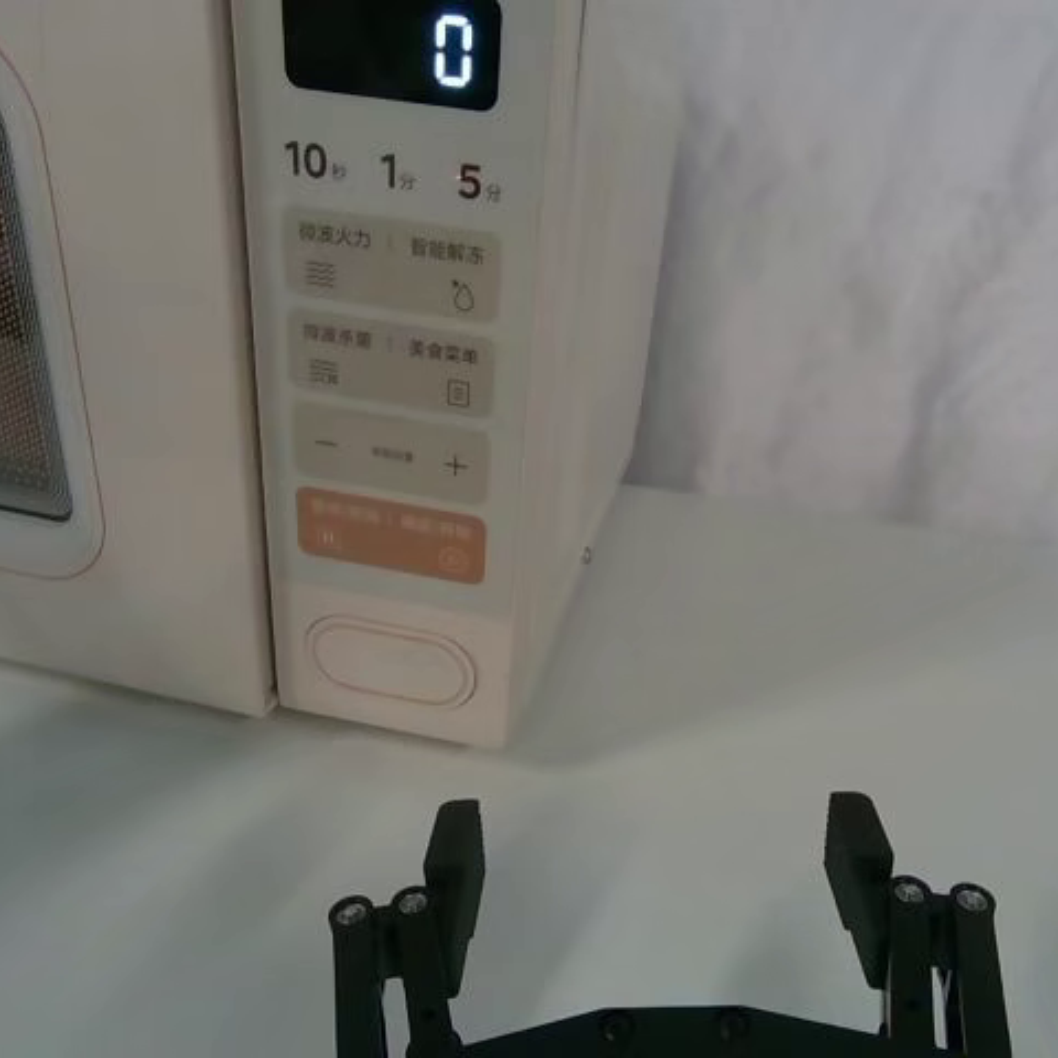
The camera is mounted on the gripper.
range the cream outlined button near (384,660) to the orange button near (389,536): 0.046 metres
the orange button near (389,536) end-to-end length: 0.058 metres
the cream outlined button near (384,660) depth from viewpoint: 0.279 metres
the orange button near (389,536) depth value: 0.258 metres
